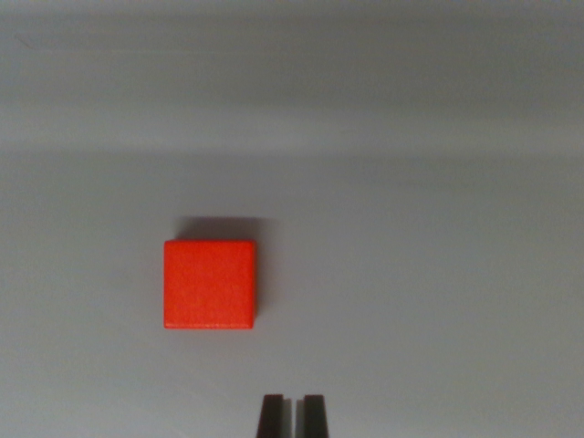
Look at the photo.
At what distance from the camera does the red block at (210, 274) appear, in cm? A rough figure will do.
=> 28 centimeters.
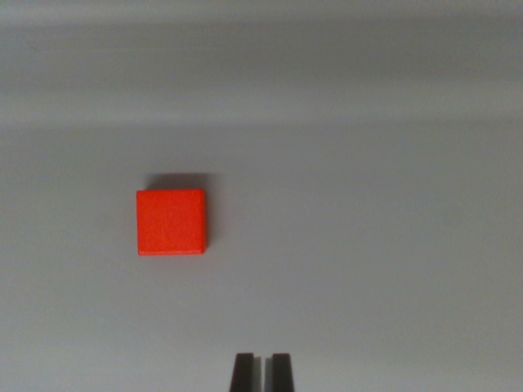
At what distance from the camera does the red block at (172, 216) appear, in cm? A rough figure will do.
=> 34 centimeters.
